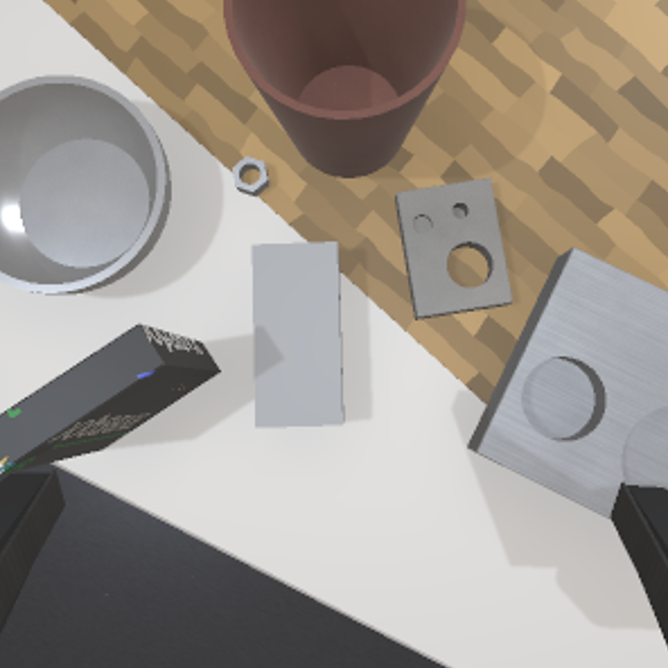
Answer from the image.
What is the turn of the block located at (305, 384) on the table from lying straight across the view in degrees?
88°
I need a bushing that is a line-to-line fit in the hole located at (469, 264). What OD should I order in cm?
2.2 cm
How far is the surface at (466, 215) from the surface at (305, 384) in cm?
11.5 cm
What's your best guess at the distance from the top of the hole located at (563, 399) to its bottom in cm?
1.4 cm
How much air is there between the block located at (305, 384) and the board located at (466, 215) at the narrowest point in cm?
3.2 cm
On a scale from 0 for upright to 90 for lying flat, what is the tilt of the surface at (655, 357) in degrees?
90°
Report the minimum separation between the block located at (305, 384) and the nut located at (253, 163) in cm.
3.0 cm
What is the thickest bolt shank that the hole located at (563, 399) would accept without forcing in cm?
3.8 cm
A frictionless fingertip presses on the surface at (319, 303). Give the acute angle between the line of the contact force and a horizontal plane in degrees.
90°
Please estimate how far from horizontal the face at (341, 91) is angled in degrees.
0°
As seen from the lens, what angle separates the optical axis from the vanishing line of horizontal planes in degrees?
85°
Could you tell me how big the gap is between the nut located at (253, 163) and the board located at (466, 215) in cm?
6.3 cm
